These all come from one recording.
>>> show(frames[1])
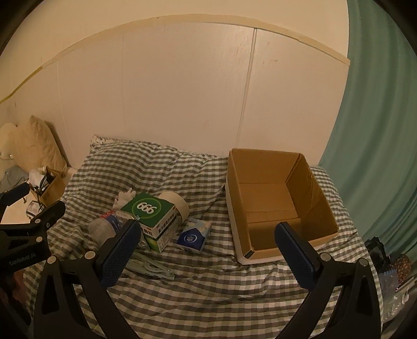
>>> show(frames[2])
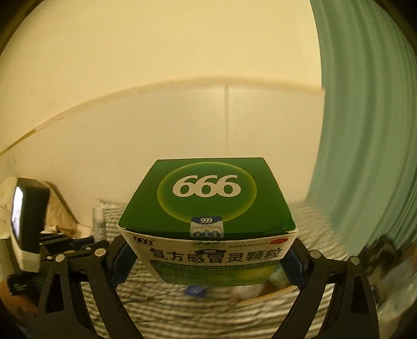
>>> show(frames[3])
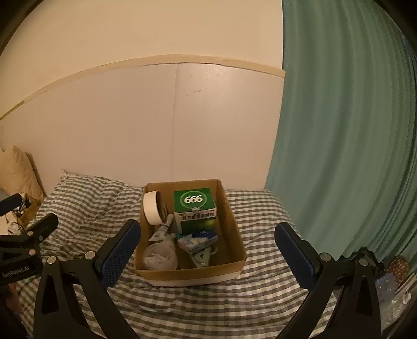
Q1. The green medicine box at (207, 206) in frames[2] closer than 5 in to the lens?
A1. yes

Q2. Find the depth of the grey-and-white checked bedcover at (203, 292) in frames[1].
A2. Roughly 8.1 in from the viewpoint.

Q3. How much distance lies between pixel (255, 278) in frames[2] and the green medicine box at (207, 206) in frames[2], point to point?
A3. 2.5 in or so.

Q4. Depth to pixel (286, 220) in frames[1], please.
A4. Roughly 13.2 in from the viewpoint.

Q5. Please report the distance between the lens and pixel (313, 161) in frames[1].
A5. Estimated at 19.6 in.

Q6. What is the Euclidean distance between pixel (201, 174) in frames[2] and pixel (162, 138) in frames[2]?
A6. That's roughly 16.5 in.

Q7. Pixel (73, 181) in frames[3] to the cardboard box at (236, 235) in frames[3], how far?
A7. Straight line: 22.8 in.

